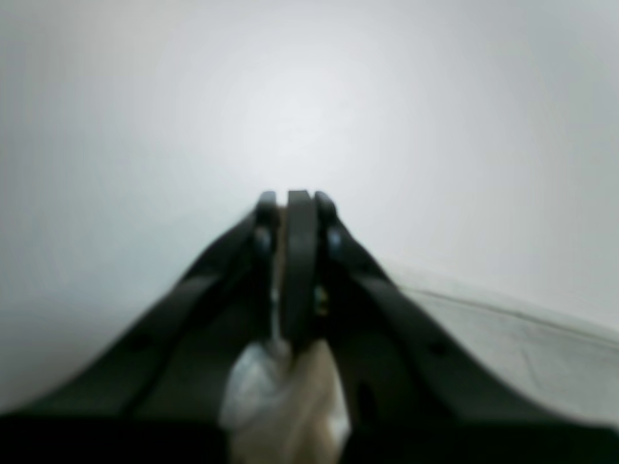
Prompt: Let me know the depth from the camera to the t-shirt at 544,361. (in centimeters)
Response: Looks like 14 cm.

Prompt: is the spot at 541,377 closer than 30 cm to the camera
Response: Yes.

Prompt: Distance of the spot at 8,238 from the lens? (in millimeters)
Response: Approximately 101 mm.

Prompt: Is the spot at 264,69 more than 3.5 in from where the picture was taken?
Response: Yes.

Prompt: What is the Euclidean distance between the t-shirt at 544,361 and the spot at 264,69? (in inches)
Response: Somewhere around 6 in.

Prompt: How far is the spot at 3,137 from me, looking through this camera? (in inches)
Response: Looks like 4 in.

